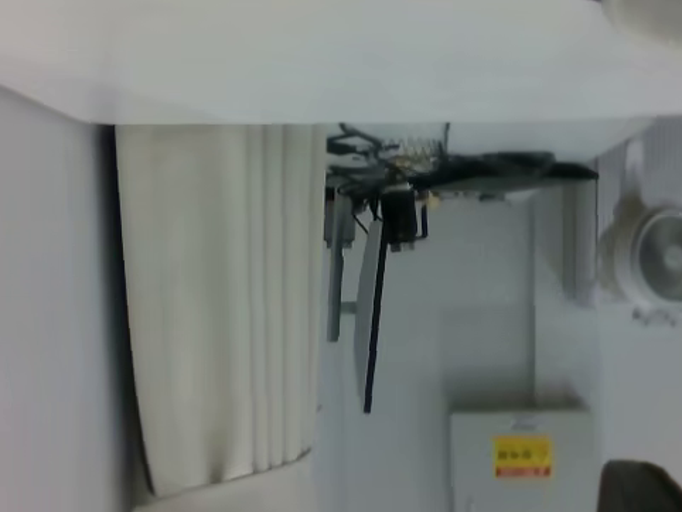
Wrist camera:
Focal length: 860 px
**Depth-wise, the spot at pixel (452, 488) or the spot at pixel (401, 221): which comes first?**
The spot at pixel (401, 221).

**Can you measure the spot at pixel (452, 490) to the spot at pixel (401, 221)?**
~1.16 metres.

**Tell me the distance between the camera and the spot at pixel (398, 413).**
~2.82 metres.

